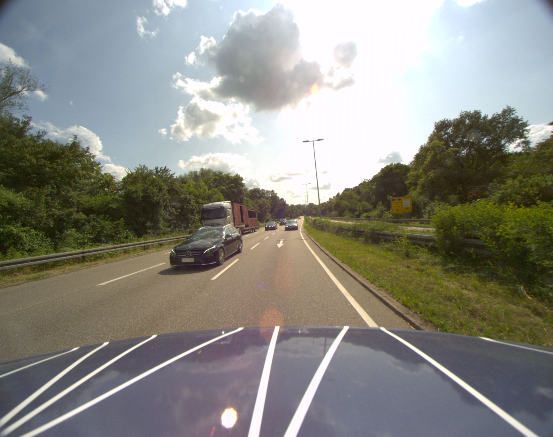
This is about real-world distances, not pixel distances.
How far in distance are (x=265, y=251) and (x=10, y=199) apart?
12.7 meters

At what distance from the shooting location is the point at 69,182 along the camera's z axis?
14988 mm

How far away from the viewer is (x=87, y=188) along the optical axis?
1945 centimetres

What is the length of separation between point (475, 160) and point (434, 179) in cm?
1256

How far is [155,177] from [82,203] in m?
7.34

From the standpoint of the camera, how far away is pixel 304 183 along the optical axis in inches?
2076

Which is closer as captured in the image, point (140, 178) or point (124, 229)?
point (124, 229)

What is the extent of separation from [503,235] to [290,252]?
7.99m

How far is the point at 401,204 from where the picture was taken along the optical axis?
2817 cm

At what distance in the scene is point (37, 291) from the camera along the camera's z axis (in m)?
6.39

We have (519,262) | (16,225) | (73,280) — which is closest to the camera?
(519,262)

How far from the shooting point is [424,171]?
31.3m

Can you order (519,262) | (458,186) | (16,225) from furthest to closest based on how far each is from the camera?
(458,186)
(16,225)
(519,262)

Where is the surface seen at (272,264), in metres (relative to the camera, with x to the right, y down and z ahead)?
(-0.14, 1.79, 7.87)

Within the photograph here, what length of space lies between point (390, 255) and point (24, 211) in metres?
17.4

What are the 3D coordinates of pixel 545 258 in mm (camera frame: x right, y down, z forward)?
(3785, 566, 2843)

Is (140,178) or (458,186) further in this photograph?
(458,186)

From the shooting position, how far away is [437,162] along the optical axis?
30091 millimetres

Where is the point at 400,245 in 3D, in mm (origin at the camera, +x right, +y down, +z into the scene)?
(3864, 834, 6319)

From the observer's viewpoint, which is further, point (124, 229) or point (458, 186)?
point (458, 186)

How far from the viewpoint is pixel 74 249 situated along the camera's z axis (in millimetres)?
10614

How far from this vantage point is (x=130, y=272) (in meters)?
8.04

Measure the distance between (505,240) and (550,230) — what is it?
53 cm
